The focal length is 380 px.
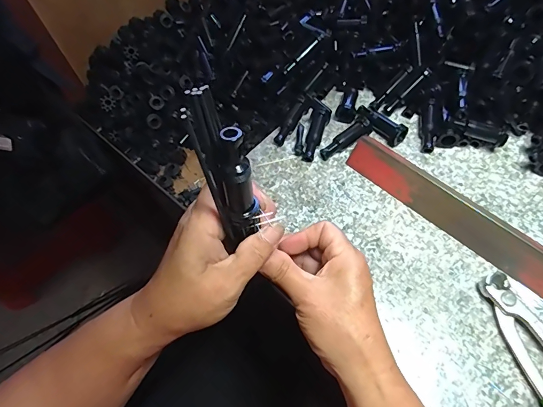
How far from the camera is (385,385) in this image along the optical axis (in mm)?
243

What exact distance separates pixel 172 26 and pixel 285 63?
0.181 metres

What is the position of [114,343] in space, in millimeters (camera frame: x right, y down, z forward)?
(-106, 95, 266)

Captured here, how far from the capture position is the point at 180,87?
50.3 centimetres

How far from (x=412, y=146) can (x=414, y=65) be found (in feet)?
0.346

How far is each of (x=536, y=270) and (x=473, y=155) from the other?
148 mm

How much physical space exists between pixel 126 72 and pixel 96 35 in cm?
6.6

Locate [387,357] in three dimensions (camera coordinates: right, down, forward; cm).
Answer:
(7.8, 10.3, 25.3)

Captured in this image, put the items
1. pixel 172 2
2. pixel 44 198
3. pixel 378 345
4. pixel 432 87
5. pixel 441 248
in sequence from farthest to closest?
pixel 172 2 → pixel 44 198 → pixel 432 87 → pixel 441 248 → pixel 378 345

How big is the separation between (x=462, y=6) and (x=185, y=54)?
1.150 feet

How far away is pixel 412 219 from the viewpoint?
0.399m

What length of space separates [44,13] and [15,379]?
0.399 metres

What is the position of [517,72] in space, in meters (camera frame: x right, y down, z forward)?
(0.274, -0.145, 0.417)

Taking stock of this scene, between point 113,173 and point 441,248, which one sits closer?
point 441,248

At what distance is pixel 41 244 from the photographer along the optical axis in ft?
4.440

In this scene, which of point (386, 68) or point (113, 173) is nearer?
point (386, 68)

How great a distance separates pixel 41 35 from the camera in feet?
1.486

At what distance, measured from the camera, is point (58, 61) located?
0.493m

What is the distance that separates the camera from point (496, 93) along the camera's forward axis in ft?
1.372

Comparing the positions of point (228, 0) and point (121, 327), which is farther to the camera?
point (228, 0)

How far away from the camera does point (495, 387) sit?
313 millimetres

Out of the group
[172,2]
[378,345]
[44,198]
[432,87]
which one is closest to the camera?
[378,345]

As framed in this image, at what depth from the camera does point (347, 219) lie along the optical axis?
0.404 metres
